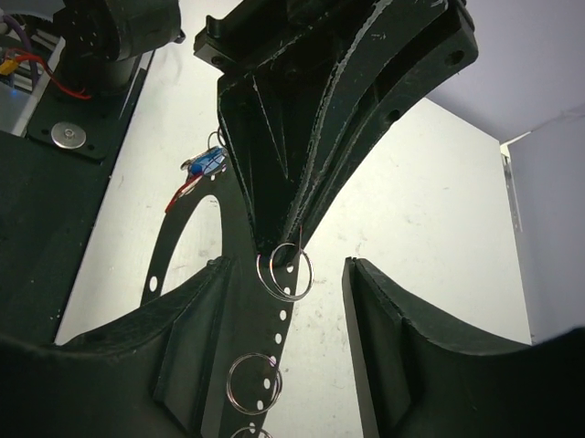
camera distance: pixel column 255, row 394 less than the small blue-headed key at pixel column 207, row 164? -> yes
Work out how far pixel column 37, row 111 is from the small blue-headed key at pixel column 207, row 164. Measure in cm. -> The distance is about 25.9 cm.
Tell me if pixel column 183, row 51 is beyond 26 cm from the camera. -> yes
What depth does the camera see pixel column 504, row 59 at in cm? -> Roughly 68.8 cm from the viewpoint.
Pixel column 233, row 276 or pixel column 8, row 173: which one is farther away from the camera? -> It's pixel column 8, row 173.
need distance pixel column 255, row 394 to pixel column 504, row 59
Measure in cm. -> That's roughly 74.7 cm.
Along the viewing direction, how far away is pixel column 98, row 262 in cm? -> 36.5 cm.
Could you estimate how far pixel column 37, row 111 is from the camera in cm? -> The depth is 37.6 cm.
